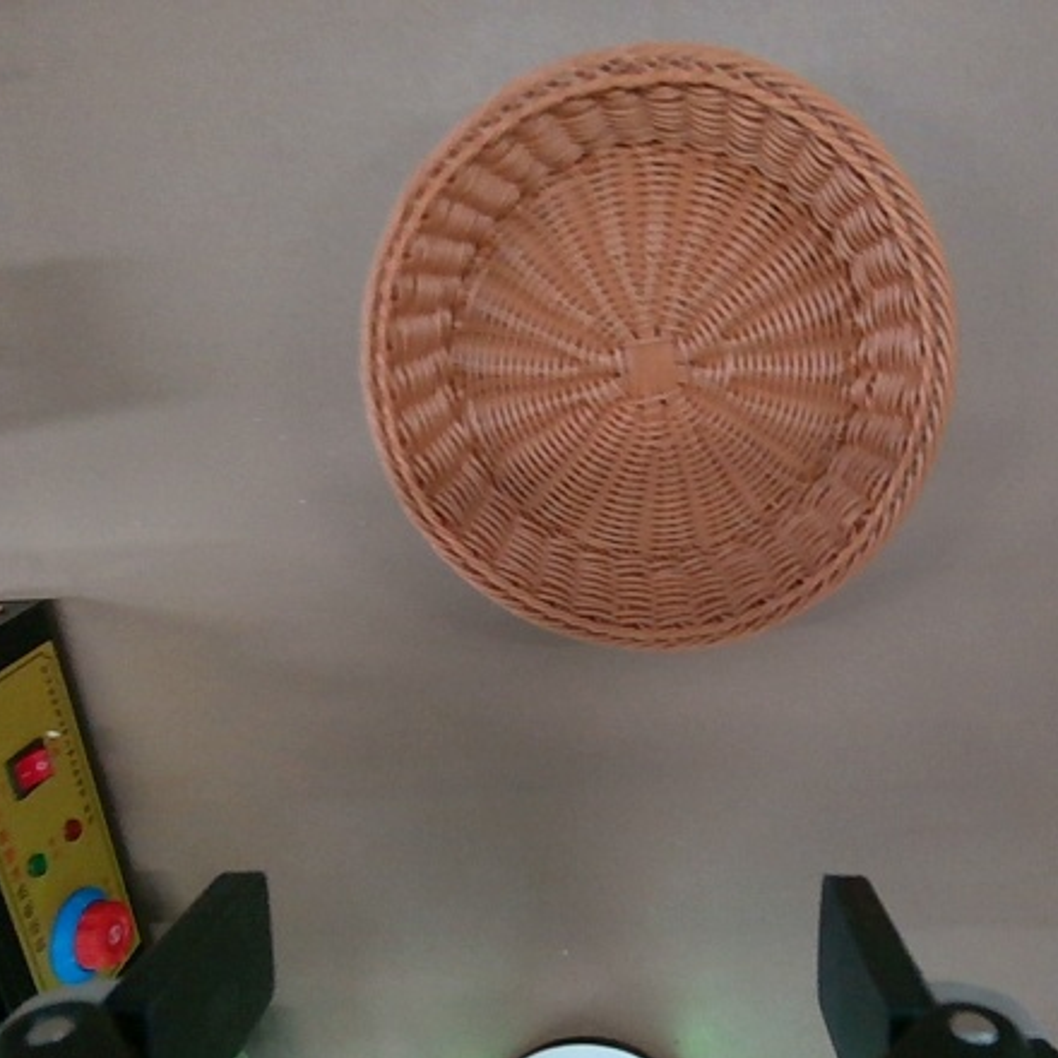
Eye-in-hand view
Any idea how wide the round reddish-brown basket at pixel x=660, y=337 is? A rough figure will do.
My estimate is 285 millimeters.

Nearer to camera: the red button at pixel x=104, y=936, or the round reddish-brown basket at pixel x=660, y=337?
The round reddish-brown basket is nearer the lens.

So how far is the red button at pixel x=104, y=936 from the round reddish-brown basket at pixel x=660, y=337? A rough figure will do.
It comes to 495 millimeters.

